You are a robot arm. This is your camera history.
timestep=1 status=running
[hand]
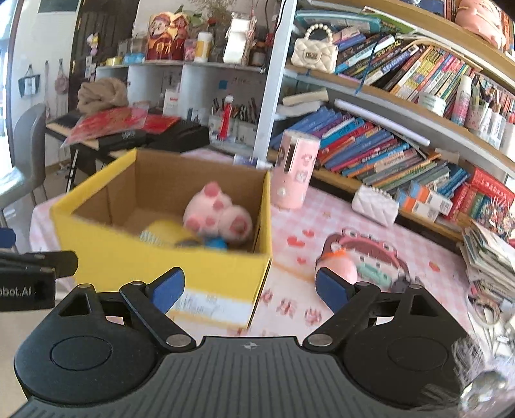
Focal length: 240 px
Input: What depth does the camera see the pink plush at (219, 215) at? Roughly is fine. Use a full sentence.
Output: The depth of the pink plush at (219, 215) is 14 inches.
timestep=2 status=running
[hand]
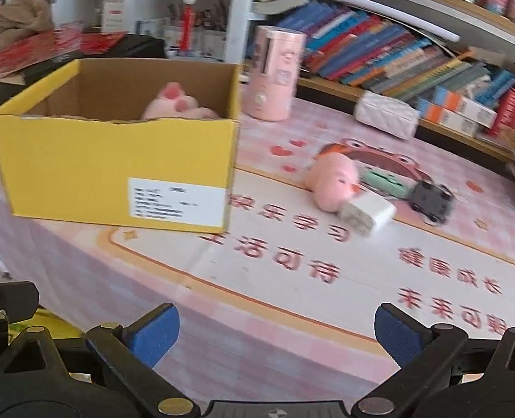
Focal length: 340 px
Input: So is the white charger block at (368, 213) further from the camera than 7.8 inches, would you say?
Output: Yes
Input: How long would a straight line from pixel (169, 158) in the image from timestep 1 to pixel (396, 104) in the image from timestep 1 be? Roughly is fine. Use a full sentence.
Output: A string stretched from pixel (169, 158) in the image from timestep 1 to pixel (396, 104) in the image from timestep 1 would measure 25 inches.
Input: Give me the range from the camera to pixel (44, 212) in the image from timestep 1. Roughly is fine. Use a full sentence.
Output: The z-distance from the camera to pixel (44, 212) in the image from timestep 1 is 14 inches.
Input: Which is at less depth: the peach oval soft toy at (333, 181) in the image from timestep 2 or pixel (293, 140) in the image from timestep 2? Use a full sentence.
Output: Of the peach oval soft toy at (333, 181) in the image from timestep 2 and pixel (293, 140) in the image from timestep 2, the lower depth value goes to the peach oval soft toy at (333, 181) in the image from timestep 2.
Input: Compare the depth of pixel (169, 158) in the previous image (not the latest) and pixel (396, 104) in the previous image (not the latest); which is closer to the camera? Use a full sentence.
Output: Between pixel (169, 158) in the previous image (not the latest) and pixel (396, 104) in the previous image (not the latest), the lens is nearest to pixel (169, 158) in the previous image (not the latest).
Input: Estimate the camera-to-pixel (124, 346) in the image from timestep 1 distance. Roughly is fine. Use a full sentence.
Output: Pixel (124, 346) in the image from timestep 1 has a depth from the camera of 2 inches.
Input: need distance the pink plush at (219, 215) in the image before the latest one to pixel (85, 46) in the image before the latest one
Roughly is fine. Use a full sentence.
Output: Taking depth into account, the pink plush at (219, 215) in the image before the latest one and pixel (85, 46) in the image before the latest one are 91 inches apart.
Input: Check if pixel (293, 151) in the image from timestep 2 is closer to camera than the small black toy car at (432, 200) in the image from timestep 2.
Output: No
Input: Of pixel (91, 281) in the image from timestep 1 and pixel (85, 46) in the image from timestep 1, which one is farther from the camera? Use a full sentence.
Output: Measured from the camera, the farther of pixel (85, 46) in the image from timestep 1 and pixel (91, 281) in the image from timestep 1 is pixel (85, 46) in the image from timestep 1.
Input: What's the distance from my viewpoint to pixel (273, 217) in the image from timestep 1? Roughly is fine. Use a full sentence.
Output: The distance between the lens and pixel (273, 217) in the image from timestep 1 is 19 inches.
